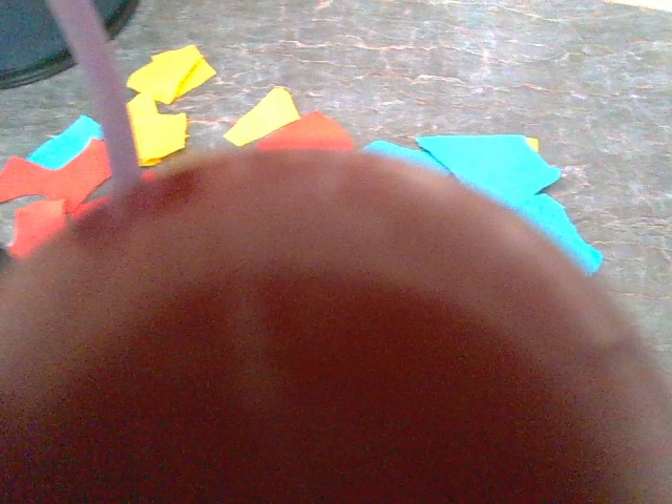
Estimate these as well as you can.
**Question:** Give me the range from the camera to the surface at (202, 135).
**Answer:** It's 0.33 m away.

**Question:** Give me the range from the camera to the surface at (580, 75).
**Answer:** It's 0.34 m away.

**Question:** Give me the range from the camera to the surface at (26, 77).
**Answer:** It's 0.37 m away.

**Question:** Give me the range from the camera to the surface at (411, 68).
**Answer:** It's 0.35 m away.

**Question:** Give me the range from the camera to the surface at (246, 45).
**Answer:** It's 0.38 m away.

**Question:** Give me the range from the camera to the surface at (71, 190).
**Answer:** It's 0.31 m away.

